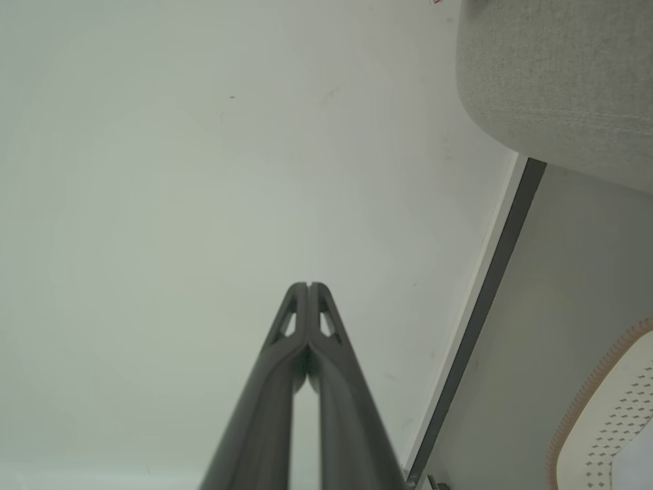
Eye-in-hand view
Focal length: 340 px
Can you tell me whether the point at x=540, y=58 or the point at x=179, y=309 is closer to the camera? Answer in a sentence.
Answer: The point at x=540, y=58 is closer.
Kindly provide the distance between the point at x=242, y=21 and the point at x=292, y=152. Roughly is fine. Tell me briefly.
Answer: Best guess: 21 cm.
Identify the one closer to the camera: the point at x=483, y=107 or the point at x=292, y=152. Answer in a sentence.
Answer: The point at x=483, y=107 is nearer.
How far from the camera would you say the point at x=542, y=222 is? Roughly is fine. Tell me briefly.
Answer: Roughly 67 cm.
